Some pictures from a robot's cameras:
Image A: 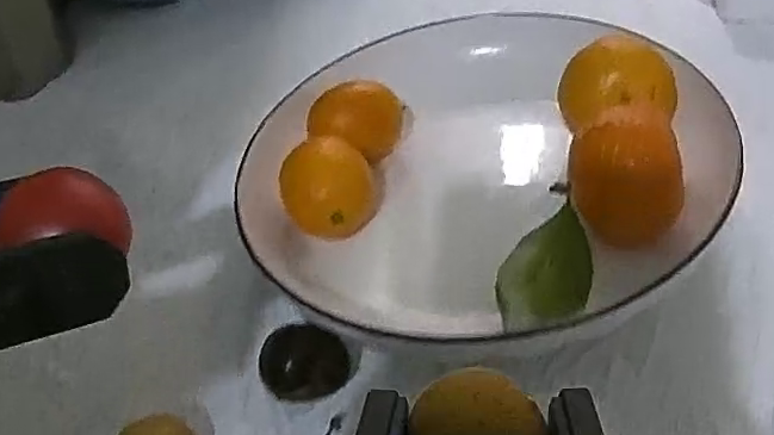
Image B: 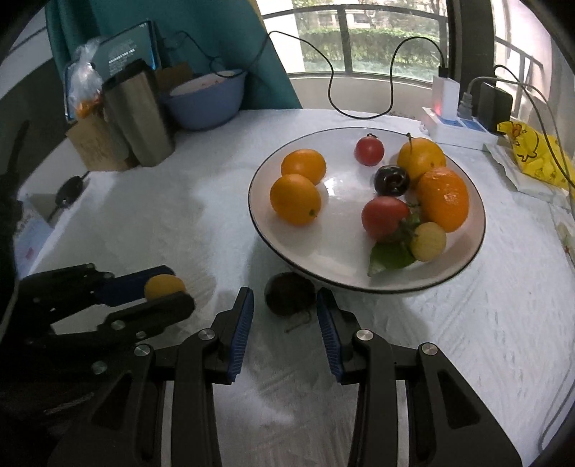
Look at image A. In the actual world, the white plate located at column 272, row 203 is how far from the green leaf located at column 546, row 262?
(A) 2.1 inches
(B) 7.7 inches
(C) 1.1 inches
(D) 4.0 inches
(D) 4.0 inches
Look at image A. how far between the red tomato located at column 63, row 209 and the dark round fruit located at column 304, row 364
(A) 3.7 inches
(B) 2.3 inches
(A) 3.7 inches
